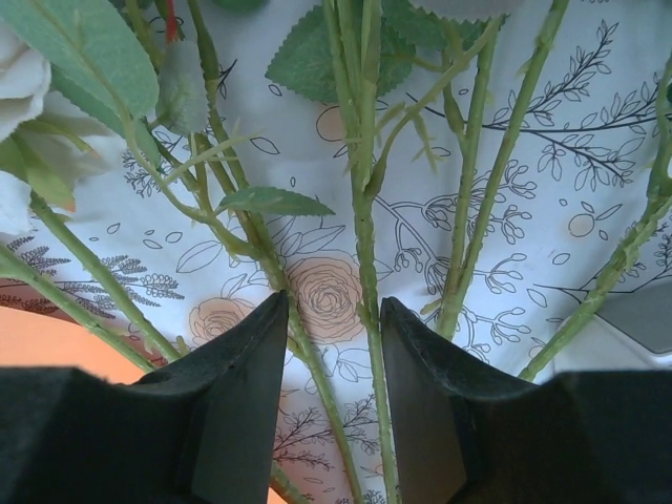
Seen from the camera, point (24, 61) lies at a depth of 9.3 centimetres.
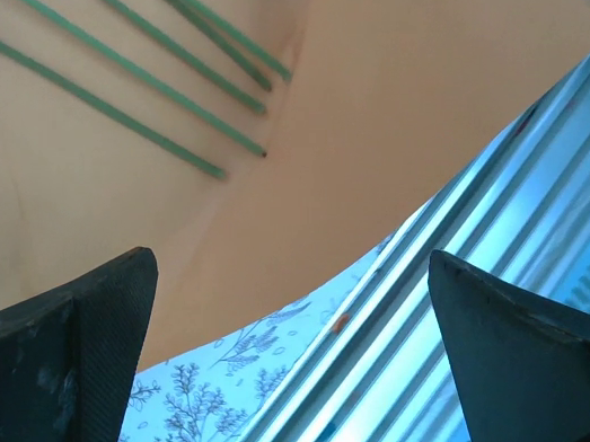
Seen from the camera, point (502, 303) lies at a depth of 9.7 centimetres.
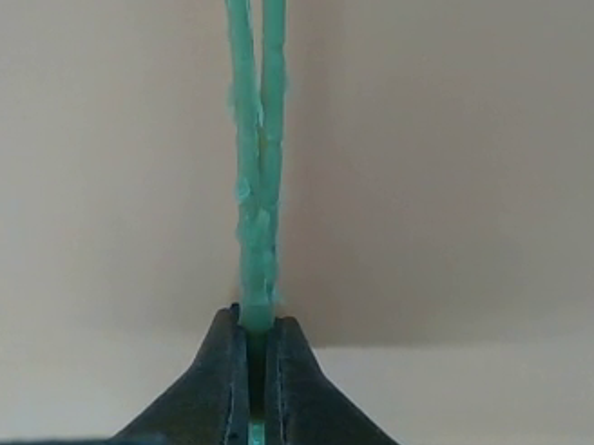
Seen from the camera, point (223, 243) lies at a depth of 14.5 centimetres.
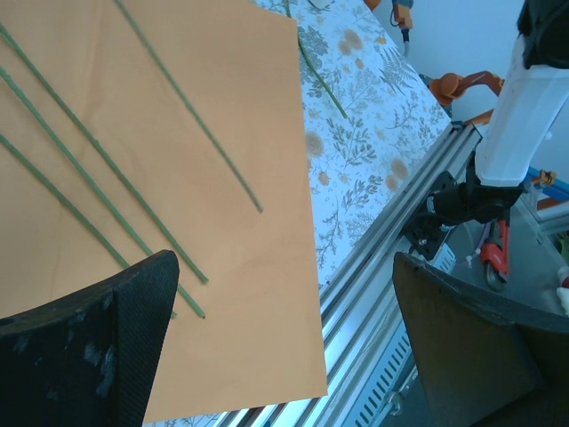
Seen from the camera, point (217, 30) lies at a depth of 48.5 centimetres.
